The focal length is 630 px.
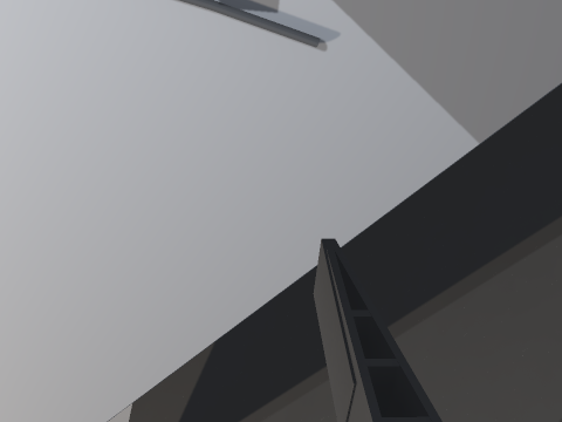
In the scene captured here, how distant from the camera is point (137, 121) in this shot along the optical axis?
0.411 meters

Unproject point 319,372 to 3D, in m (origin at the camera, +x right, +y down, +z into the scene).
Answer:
(0.050, 0.216, 0.869)

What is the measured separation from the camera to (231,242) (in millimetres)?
475

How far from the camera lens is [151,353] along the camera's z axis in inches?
21.67

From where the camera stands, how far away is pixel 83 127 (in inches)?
16.26

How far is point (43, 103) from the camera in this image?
0.402 metres

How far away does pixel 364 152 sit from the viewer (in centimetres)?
42.9

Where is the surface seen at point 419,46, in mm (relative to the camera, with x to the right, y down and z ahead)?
(83, -99, 384)

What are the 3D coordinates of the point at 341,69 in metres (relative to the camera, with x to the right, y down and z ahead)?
(0.037, -0.087, 0.392)

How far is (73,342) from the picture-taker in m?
0.542

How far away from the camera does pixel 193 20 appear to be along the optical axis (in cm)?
37.0

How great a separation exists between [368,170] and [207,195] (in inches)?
4.45

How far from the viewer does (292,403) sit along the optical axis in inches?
34.40
